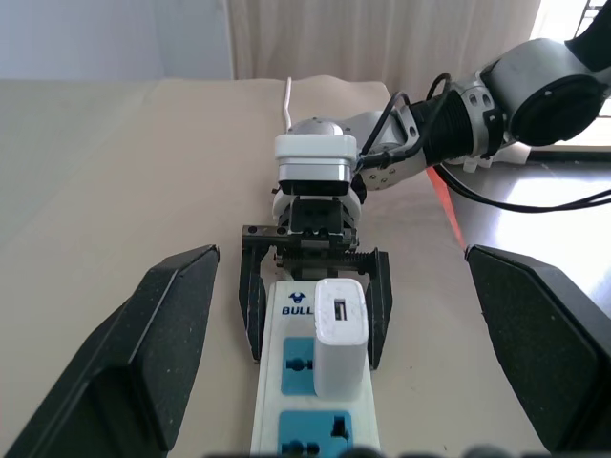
Operator: What is the depth value of the point at (437, 239)? Report lengths in inches.
Robot: 13.2
Operator: How far back from the lens is the point at (556, 276)? Report lengths in inches.
Robot: 3.0
Operator: Compare the depth of the point at (249, 401) and the point at (233, 296). Which is farther?
Robot: point at (233, 296)
Operator: What depth would a depth sensor at the camera report for the point at (494, 68)? Report lengths in inches.
Robot: 11.4
Operator: Work out which of the point at (439, 321) and the point at (308, 87) is closer to the camera.
Robot: point at (439, 321)
Operator: Please estimate how far the point at (494, 68) lies from the point at (233, 296). Report lengths in inches.
Robot: 10.6
